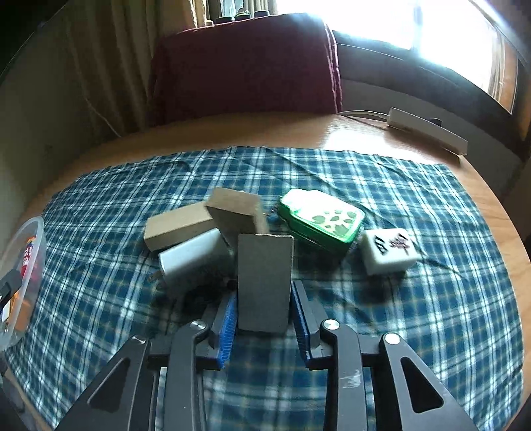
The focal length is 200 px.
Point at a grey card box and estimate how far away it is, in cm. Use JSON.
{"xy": [264, 256], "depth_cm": 10.8}
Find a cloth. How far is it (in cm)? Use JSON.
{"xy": [269, 63], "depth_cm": 30.5}
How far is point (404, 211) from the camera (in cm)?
16.6
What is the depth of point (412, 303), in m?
0.11
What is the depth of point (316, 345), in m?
0.07
